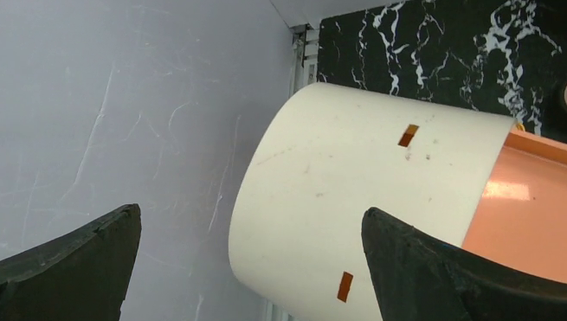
Is pixel 263,85 located more distant from the camera compared to pixel 3,64? Return a boolean. True
Is pixel 28,267 located more distant from the camera compared to pixel 144,317? Return a boolean. False
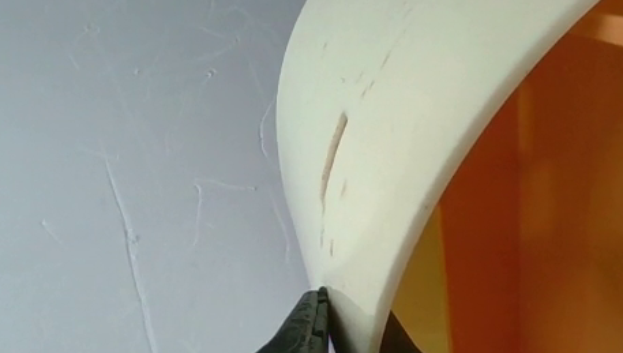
Is pixel 266,248 located more distant from the camera compared to pixel 394,96? Return a boolean. True
Is pixel 374,335 located more distant from the camera compared to pixel 289,252? Return a boolean. False
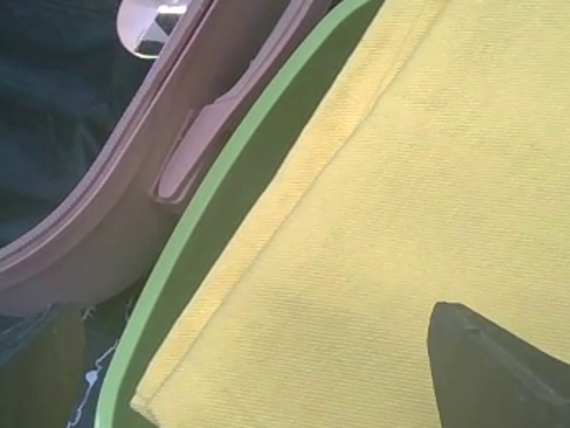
Is pixel 137,319 located more distant from the camera compared to pixel 527,354? Return a boolean. True
Is pixel 90,71 located more distant from the camera compared to pixel 362,336? Return a boolean. True
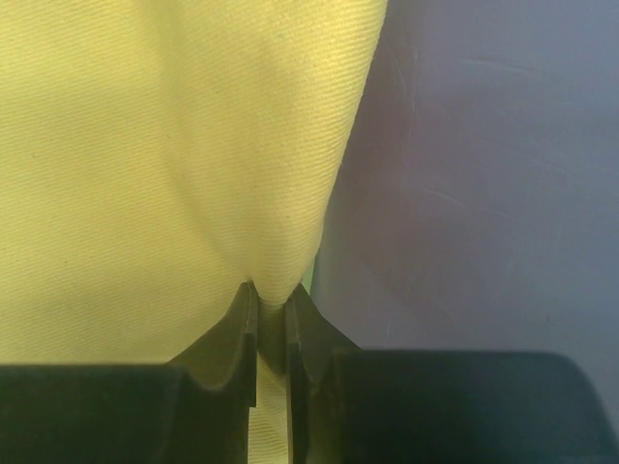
Is pixel 238,44 located more distant from the camera compared to pixel 158,275? Return a boolean. False
Is pixel 7,329 located more distant from the camera compared to pixel 405,81? Return a boolean. False
